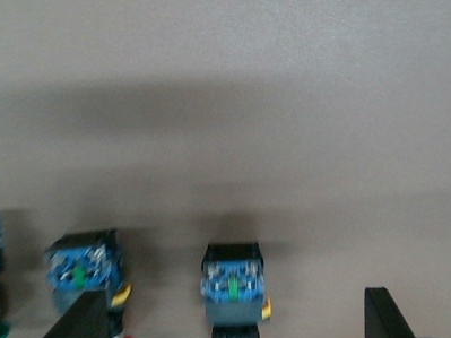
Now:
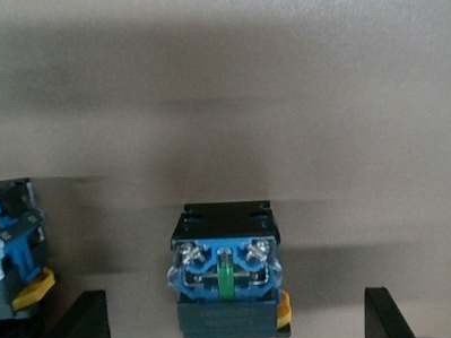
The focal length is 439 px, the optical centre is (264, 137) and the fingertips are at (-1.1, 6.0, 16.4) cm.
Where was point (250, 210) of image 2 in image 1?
[246, 247]
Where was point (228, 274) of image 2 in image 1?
[234, 284]
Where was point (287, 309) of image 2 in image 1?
[268, 306]
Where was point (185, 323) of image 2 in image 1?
[209, 314]
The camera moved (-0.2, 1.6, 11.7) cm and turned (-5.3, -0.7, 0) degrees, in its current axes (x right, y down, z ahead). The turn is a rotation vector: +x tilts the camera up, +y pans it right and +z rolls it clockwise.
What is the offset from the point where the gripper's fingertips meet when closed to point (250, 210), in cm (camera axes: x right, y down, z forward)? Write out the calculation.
In image 1: (246, 247)
Lens distortion: small
With the camera's turn undone = (246, 247) rotated by (5.3, 0.7, 0) degrees = (252, 205)
Disparity in y = 205 - 210 = -5 px, too small to triangulate
Depth by eye ≈ 15.7 cm
Right of the camera = (x - centre x) * depth / focal length = (250 - 264) * 15.7 / 439 = -0.5 cm
Down from the camera = (y - centre y) * depth / focal length = (210 - 137) * 15.7 / 439 = 2.6 cm
Offset = (right, down, depth) - fingertips = (-0.5, 2.6, 15.7) - (-1.1, 6.0, 16.4) = (0.6, -3.4, -0.7) cm
Between the fingers? no
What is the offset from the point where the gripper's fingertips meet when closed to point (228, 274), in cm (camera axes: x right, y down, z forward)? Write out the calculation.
In image 1: (234, 284)
Lens distortion: small
With the camera's turn undone = (234, 284) rotated by (5.3, 0.7, 0) degrees = (240, 240)
Disparity in y = 240 - 274 = -34 px
Pixels from centre = 240 - 137 = 103 px
Depth = (focal length * move down - pixels from centre * move ahead) / disparity = (439 * 1.6 - 103 * 11.7) / (-34) = (702.4 - 1205.1) / (-34) = -502.7 / (-34) = 14.8 cm
Right of the camera = (x - centre x) * depth / focal length = (228 - 264) * 14.8 / 439 = -1.2 cm
Down from the camera = (y - centre y) * depth / focal length = (274 - 137) * 14.8 / 439 = 4.6 cm
Offset = (right, down, depth) - fingertips = (-1.2, 4.6, 14.8) - (-1.1, 6.0, 16.4) = (-0.1, -1.4, -1.6) cm
Between the fingers? maybe
